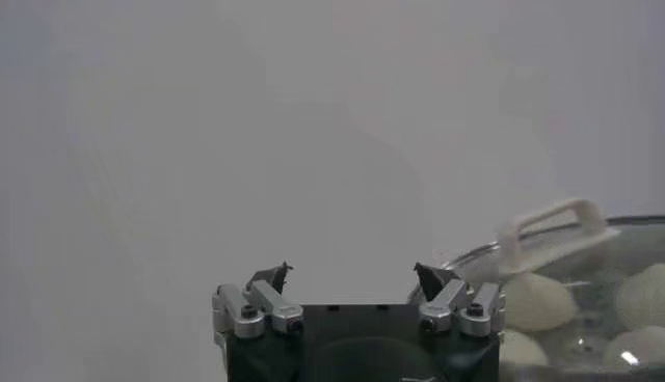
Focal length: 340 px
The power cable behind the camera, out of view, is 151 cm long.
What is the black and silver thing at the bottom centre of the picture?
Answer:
A robot gripper.
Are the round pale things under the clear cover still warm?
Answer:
I can't tell how warm they are from a photo.
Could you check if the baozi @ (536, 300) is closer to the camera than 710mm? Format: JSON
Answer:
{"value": true}
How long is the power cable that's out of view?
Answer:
151 cm.
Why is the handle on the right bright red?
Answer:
It isn't red; it's white.
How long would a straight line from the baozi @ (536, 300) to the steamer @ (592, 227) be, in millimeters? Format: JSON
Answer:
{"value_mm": 117}
